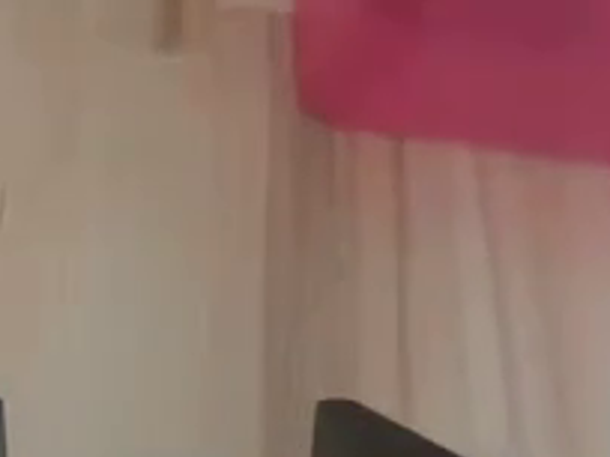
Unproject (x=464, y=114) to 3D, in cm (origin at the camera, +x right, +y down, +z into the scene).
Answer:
(5.3, -3.9, 36.2)

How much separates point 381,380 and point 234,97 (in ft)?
0.372

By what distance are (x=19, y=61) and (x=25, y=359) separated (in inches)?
4.29

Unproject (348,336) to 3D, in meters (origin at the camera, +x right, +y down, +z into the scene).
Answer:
(0.013, 0.036, 0.337)

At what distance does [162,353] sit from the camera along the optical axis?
0.309 meters

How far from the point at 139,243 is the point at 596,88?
0.512 ft

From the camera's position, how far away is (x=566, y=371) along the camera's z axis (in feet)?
1.194

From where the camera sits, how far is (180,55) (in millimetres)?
357

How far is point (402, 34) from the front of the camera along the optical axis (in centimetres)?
31.5

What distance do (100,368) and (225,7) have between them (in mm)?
151

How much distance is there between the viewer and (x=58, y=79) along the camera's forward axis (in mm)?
335

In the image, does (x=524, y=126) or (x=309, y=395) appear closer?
(x=309, y=395)

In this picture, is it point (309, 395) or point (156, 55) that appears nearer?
point (309, 395)

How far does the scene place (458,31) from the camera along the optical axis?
1.333ft

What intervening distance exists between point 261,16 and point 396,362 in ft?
0.457

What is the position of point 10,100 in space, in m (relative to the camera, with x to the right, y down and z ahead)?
(-0.101, -0.045, 0.325)

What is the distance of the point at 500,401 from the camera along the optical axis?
0.349 m

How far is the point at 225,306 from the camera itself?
12.77 inches

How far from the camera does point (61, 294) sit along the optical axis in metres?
0.304

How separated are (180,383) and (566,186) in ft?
0.571
